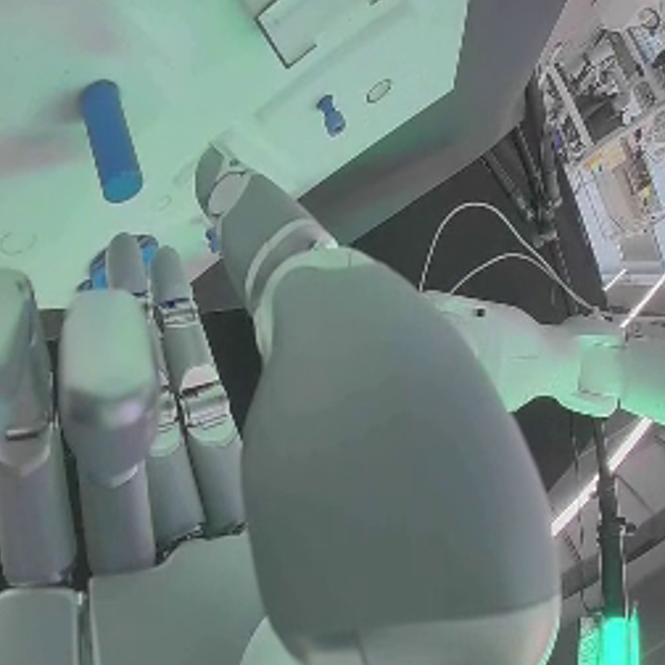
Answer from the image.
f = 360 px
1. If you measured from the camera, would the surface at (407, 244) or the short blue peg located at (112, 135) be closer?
short blue peg located at (112, 135)
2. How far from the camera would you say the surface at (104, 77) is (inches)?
4.6
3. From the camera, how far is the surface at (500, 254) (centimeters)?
71.4
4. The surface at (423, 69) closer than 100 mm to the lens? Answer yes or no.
no
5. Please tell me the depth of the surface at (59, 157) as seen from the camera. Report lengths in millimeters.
133
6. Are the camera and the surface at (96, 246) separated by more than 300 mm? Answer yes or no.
no
